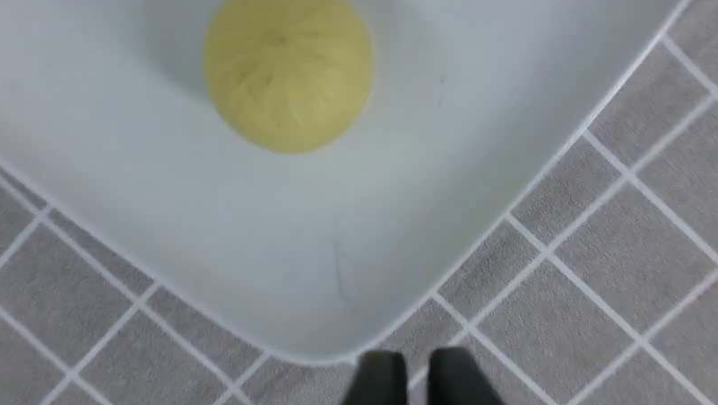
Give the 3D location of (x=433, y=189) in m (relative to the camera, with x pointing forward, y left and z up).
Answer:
(0.290, -0.027, 0.005)

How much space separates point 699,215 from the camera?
29.0 cm

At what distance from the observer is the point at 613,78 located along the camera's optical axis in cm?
26.5

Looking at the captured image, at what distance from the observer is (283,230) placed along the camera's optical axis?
29.9 cm

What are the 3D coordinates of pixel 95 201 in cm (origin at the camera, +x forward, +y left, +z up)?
(29.7, 9.5, 0.0)

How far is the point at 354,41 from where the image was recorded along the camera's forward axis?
25.8 centimetres

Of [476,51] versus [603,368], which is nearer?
[476,51]

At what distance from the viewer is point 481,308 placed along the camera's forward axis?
0.994 feet

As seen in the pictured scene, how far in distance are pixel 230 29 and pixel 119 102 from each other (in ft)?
0.22

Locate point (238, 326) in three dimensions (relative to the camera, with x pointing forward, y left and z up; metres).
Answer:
(0.288, 0.042, -0.044)

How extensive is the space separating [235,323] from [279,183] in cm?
5.2

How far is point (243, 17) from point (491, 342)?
14.9cm

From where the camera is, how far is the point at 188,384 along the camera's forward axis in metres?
0.32

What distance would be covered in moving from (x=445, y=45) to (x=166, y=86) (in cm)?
10.1

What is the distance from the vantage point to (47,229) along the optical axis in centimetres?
31.3

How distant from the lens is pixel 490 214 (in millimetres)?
279

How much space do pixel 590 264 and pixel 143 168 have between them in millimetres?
167

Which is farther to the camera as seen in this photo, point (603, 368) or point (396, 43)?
point (603, 368)

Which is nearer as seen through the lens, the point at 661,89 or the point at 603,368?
the point at 661,89

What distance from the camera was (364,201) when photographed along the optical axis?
0.29 metres

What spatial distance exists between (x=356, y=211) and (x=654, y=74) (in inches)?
4.54
